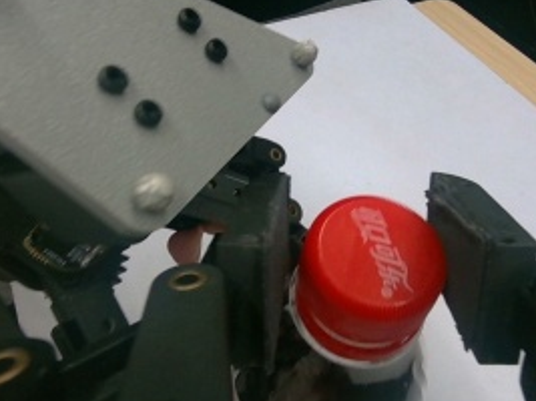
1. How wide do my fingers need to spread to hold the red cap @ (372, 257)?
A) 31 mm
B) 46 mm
A) 31 mm
